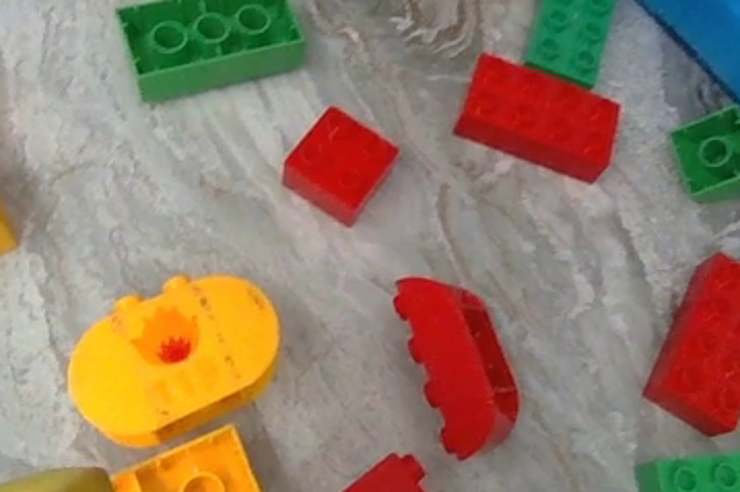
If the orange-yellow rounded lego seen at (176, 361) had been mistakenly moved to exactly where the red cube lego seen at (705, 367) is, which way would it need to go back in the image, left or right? Left
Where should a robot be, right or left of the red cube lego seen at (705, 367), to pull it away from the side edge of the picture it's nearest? Left
